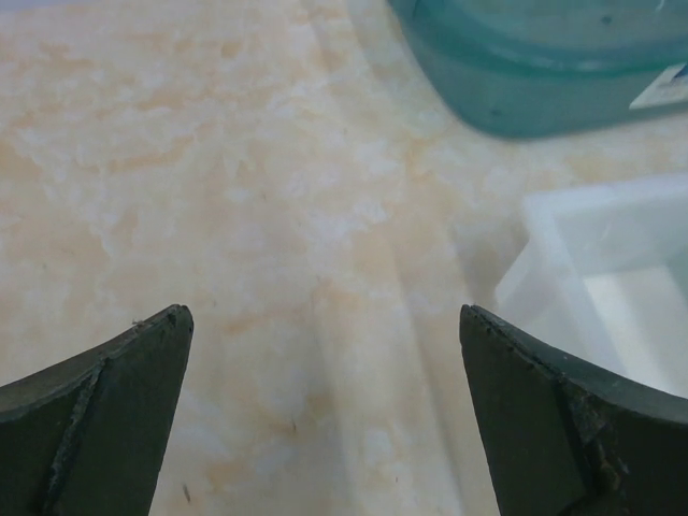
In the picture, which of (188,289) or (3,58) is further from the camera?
(3,58)

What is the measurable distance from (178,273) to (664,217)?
0.24 m

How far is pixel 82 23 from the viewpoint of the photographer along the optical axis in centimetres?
35.9

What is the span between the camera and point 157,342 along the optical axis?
0.387 ft

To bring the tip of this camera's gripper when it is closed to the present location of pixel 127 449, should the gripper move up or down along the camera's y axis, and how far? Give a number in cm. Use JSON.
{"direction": "down", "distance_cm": 2.3}

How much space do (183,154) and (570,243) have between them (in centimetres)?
23.1

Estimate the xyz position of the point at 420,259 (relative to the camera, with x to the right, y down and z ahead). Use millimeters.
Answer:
(43, 1, 264)

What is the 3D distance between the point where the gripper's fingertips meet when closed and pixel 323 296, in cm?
10.3

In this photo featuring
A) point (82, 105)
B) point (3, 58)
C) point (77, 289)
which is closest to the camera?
point (77, 289)

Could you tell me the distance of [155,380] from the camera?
0.12 meters

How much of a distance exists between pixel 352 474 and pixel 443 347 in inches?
3.01

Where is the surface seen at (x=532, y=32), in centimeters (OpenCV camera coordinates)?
(14.3, -17.1, 35.7)

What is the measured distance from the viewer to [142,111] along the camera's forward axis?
314 mm

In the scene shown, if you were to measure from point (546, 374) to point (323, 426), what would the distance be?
150mm

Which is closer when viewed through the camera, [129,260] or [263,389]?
[263,389]

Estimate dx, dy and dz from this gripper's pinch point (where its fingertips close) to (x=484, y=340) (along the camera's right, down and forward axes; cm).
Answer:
(4.4, 0.3, -2.2)

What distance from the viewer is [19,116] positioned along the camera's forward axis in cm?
31.1

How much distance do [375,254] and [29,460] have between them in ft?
0.69

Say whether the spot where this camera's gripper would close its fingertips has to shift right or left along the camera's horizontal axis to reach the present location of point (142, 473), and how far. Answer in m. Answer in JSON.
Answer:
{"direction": "left", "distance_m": 0.042}

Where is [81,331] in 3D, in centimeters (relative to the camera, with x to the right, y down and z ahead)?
(-14.0, 3.9, 23.9)

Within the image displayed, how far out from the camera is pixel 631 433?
6.7cm

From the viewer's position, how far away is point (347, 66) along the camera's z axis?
0.34 meters

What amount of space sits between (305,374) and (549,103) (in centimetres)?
19.6

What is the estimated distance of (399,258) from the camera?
264 millimetres

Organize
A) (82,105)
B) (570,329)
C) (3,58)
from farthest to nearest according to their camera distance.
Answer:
1. (3,58)
2. (82,105)
3. (570,329)

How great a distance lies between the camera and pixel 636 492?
6.6cm
